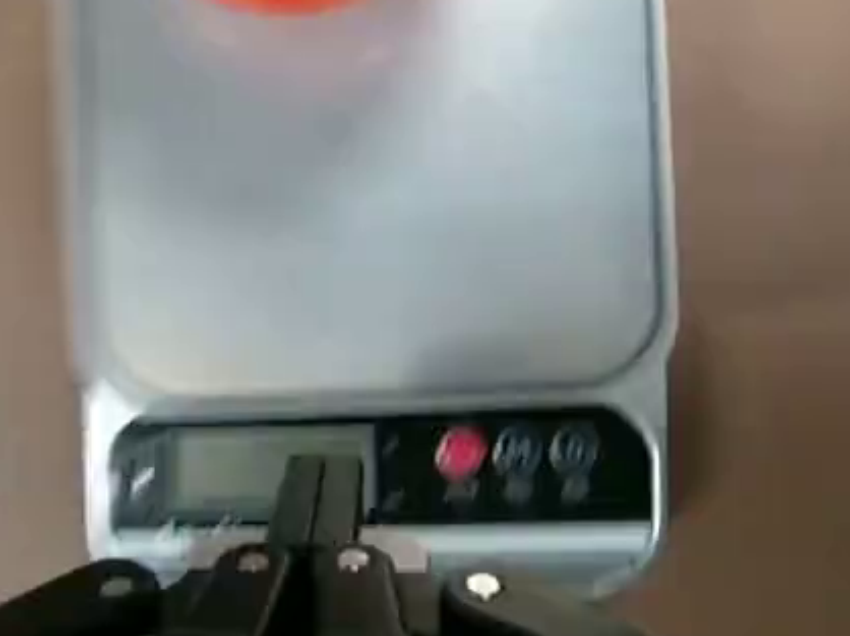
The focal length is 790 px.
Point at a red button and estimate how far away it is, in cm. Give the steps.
Location: (460, 452)
Opposite edges: (447, 480), (473, 427)
Size in the image = sqrt((473 - 447)^2 + (480 - 427)^2) = 59 px
True size ≈ 1.6 cm
Distance = focal length * true size / size in the image = 790 * 1.6 / 59 = 21.4 cm
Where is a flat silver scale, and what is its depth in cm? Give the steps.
Location: (367, 183)
Opposite edges: (61, 210), (672, 180)
Size in the image = sqrt((672 - 61)^2 + (210 - 180)^2) = 612 px
True size ≈ 14.8 cm
Distance = focal length * true size / size in the image = 790 * 14.8 / 612 = 19.1 cm
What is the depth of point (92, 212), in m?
0.190
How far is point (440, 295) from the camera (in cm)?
19.2
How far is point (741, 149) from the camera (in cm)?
22.1
